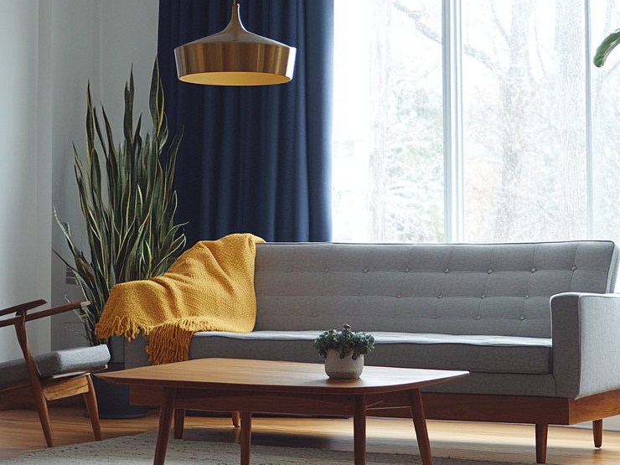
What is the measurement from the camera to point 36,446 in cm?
456

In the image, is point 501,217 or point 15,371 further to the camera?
point 501,217

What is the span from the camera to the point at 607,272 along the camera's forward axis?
4722 millimetres

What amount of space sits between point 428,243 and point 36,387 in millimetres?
2088

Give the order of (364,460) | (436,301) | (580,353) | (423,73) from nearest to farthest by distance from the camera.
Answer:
(364,460) < (580,353) < (436,301) < (423,73)

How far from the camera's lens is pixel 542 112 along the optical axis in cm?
568

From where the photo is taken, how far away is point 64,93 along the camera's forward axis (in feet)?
21.3

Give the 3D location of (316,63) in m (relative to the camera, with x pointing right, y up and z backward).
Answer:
(0.03, 0.89, -5.95)

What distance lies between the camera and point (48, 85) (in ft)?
21.0

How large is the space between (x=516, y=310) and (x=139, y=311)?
1.62 meters

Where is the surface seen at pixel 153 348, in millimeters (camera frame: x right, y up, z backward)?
(-672, -501, -4847)

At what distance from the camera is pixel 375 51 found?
608 cm

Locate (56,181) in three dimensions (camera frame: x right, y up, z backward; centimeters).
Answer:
(-146, 29, -645)

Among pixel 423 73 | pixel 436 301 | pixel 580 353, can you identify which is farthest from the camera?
pixel 423 73

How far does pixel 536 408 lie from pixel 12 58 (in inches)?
143

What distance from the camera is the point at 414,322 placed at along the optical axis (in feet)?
16.5

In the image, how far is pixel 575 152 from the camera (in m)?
5.59

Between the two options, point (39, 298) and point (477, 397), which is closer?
point (477, 397)

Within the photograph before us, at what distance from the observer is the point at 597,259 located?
4.76m

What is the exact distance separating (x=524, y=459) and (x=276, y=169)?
2.31 m

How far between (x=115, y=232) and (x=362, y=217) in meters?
1.33

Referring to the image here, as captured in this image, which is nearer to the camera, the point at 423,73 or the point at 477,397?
the point at 477,397

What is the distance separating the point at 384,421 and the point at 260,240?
108cm
